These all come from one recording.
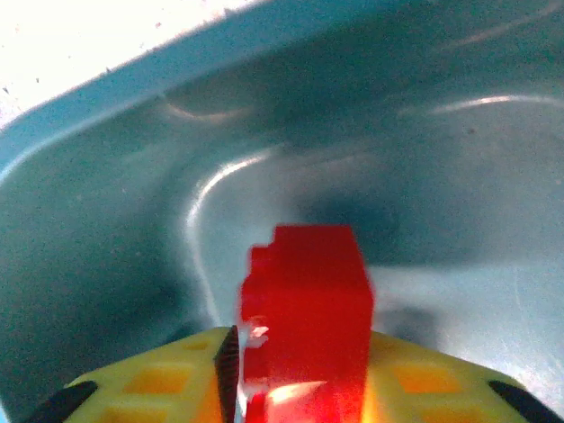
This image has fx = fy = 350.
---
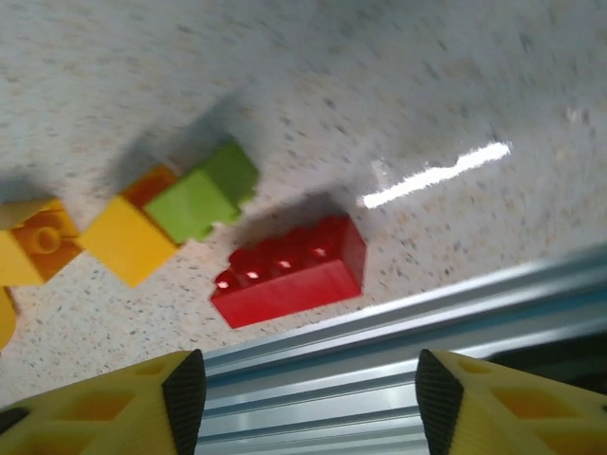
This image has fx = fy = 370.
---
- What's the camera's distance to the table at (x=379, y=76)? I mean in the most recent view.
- Approximately 0.13m.
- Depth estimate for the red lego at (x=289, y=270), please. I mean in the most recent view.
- Approximately 0.14m.
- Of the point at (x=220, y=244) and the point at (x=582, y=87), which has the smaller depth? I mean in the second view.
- The point at (x=582, y=87).
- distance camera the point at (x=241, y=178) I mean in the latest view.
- Approximately 0.14m.
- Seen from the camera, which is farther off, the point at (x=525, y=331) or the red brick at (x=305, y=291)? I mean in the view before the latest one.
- The point at (x=525, y=331).
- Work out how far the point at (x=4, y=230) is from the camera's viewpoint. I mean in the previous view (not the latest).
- Approximately 0.06m.
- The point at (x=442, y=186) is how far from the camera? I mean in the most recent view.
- Approximately 0.14m.
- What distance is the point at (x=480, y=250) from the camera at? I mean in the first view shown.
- Approximately 0.10m.
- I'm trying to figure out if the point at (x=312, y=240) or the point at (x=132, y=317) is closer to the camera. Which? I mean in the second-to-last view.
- The point at (x=312, y=240).
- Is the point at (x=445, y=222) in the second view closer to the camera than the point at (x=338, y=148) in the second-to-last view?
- No.
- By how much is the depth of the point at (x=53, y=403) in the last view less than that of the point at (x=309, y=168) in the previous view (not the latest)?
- 0.04m.
